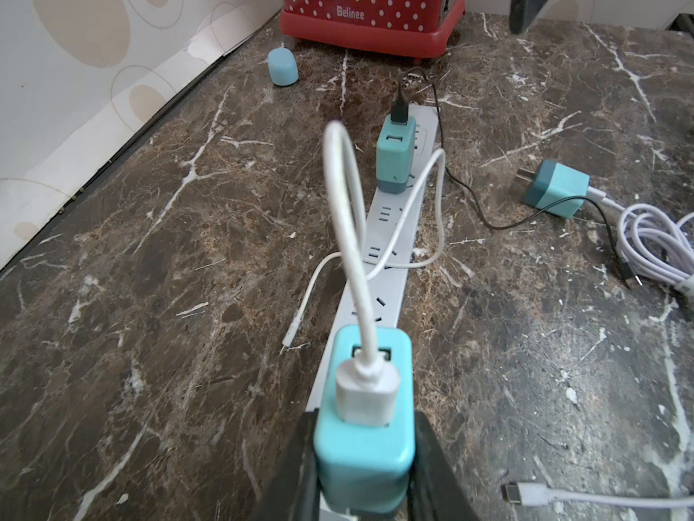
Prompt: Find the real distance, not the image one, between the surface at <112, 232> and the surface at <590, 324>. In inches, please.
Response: ~17.3 inches

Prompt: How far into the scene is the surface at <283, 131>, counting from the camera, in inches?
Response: It's roughly 14.7 inches from the lens.

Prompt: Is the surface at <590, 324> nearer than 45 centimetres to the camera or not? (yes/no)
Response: yes

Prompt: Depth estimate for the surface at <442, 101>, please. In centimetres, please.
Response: It's about 38.5 centimetres away.

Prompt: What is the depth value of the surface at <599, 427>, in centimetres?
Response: The camera is 18.4 centimetres from the surface at <599, 427>.

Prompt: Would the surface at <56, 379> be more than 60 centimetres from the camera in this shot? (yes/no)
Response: no

